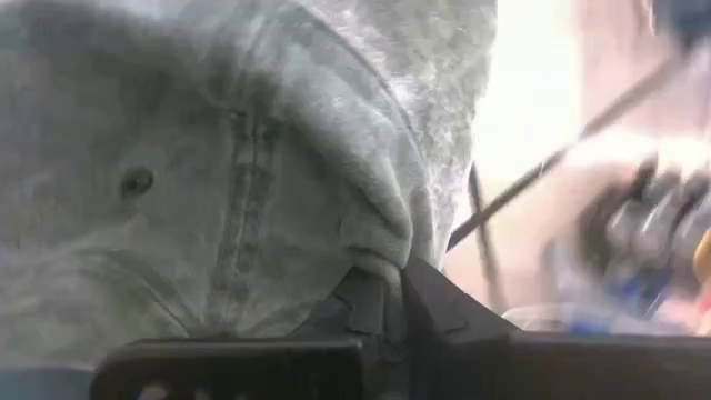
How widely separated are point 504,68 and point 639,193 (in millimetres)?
1510

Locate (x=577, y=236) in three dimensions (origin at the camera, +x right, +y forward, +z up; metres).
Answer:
(1.469, 2.354, -0.219)

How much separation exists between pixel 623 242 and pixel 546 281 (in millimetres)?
570

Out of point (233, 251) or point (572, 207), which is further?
point (572, 207)

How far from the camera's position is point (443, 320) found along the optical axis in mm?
64

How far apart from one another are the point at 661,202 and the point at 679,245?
1.224 ft

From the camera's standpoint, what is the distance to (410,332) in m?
0.079

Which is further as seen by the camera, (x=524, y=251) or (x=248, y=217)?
(x=524, y=251)

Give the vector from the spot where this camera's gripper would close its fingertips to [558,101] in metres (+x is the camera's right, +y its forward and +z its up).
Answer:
(1.129, 1.885, 0.581)

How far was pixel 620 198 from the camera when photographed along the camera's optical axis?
95.82 inches

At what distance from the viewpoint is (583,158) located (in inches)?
88.83

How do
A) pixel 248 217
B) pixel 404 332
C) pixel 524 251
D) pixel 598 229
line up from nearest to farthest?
1. pixel 404 332
2. pixel 248 217
3. pixel 524 251
4. pixel 598 229

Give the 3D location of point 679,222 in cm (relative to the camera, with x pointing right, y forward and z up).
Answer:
(186.8, 204.7, -11.5)

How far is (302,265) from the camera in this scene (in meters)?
0.121

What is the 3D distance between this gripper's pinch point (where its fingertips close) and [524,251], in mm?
2175

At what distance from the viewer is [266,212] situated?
0.406 ft

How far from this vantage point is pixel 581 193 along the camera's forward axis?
90.85 inches

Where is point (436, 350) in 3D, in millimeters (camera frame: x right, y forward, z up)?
(15, 64, -26)

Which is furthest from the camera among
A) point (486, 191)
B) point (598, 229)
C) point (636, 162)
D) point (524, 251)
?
point (636, 162)

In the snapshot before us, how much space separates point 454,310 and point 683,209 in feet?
9.603

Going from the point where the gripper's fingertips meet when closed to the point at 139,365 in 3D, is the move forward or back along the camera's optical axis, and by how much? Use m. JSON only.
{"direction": "back", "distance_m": 0.074}

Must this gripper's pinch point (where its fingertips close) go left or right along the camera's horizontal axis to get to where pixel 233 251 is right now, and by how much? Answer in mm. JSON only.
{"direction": "left", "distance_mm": 52}

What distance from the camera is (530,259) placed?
6.835ft

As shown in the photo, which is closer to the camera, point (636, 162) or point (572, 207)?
point (572, 207)

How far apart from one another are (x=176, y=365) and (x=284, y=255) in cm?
8.9

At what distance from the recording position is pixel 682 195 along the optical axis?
2305 millimetres
